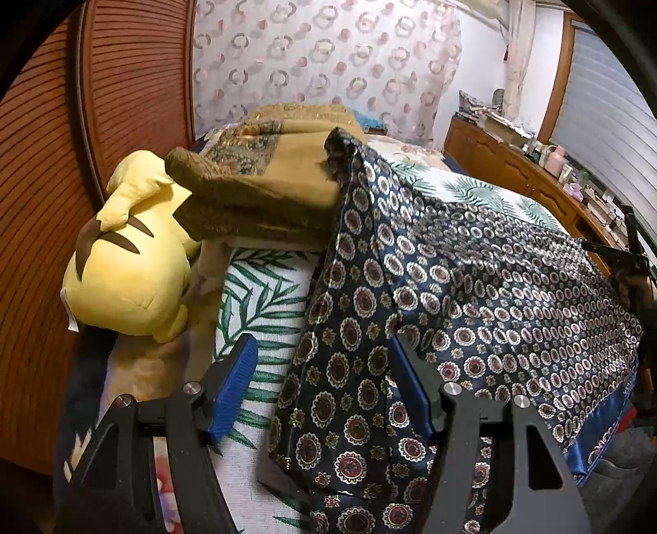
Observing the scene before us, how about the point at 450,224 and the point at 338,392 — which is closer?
the point at 338,392

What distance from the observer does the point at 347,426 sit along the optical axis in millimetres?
102

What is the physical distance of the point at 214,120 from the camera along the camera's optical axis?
5.478ft

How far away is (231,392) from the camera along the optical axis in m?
0.080

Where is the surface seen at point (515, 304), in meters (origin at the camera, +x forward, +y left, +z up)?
(0.180, -0.175, -0.026)

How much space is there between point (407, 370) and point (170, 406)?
3.28 inches

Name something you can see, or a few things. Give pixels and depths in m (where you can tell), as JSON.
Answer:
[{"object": "slatted wooden wardrobe", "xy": [41, 164]}, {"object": "palm-leaf sheet", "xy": [263, 296], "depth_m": 0.167}, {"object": "folded brown blanket", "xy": [267, 185], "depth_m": 0.160}, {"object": "yellow plush toy", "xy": [127, 267], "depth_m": 0.285}, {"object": "navy cloth", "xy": [492, 287], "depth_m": 0.189}]

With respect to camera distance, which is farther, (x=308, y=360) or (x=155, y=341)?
(x=155, y=341)

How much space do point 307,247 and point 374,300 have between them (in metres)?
0.081

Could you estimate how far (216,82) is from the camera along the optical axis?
1.433 m

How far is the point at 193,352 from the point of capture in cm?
36.9

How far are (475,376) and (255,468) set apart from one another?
139 millimetres

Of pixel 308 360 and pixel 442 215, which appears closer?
pixel 308 360

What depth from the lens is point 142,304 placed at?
0.298m

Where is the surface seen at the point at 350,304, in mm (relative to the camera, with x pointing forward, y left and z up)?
(134, -15, -15)

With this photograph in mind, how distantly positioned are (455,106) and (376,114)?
0.825 meters

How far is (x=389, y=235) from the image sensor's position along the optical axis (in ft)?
0.524

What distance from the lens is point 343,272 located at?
0.142 metres
